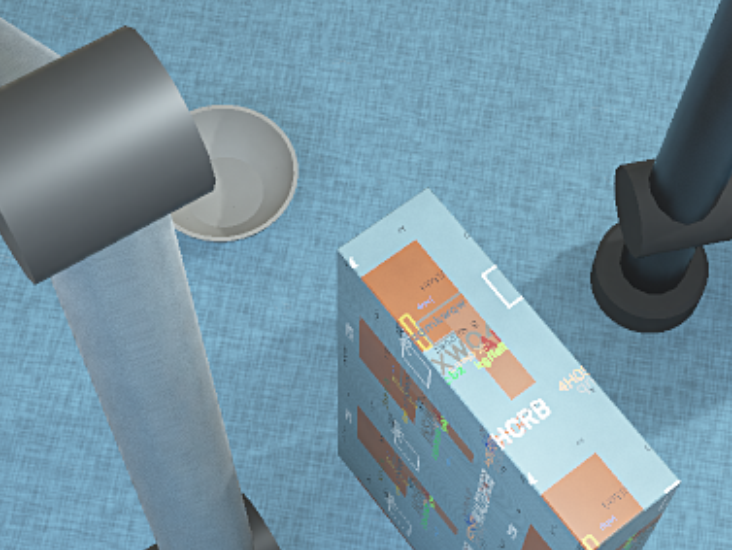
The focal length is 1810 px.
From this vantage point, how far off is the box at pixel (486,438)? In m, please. 0.89 m
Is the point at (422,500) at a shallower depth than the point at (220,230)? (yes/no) Yes
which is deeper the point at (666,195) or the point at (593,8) The point at (593,8)
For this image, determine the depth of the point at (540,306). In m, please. 1.27 m
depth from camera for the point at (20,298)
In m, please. 1.27 m
